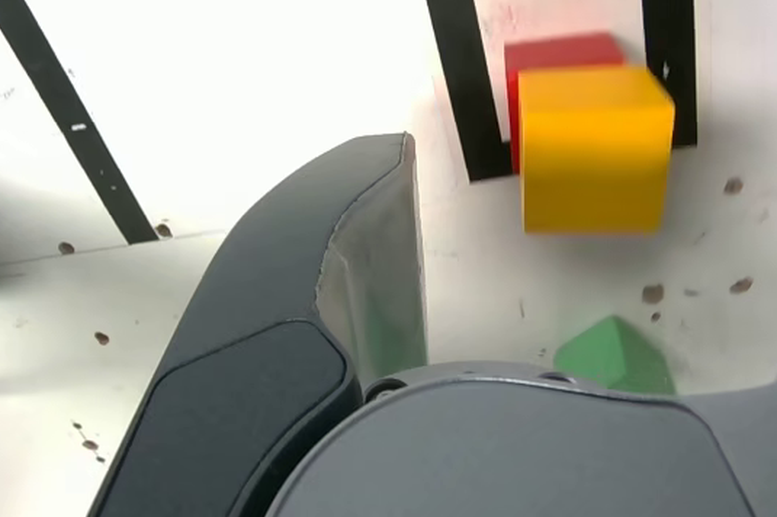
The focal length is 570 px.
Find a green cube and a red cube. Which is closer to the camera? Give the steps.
Green cube: at (613, 355), depth: about 26.6 cm
Red cube: at (564, 57), depth: about 19.9 cm
Depths: 19.9 < 26.6
Answer: red cube
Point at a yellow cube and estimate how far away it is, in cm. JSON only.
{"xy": [596, 144], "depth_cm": 15.7}
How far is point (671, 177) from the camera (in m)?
0.246
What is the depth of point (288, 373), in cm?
6.8
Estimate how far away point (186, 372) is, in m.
0.070
